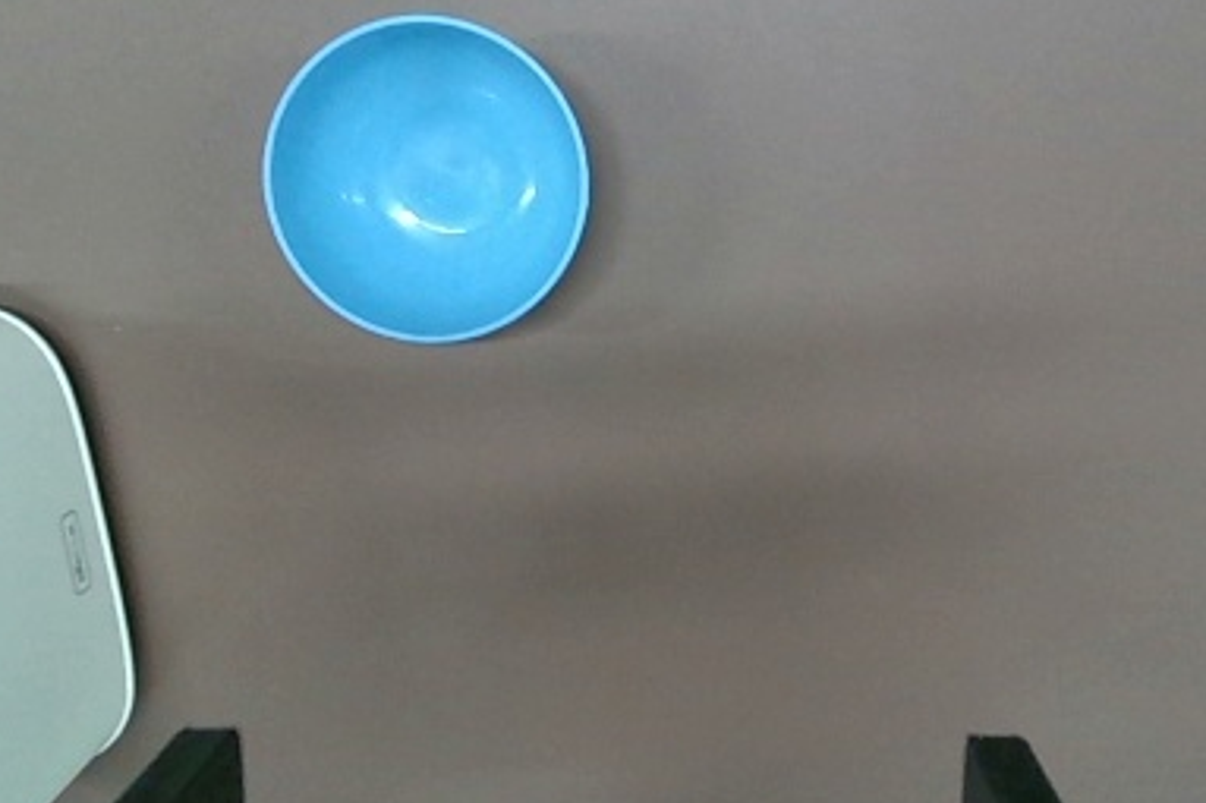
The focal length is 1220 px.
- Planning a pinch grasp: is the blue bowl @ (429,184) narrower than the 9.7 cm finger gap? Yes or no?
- No
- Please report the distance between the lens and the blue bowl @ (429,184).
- Depth: 54.7 cm.
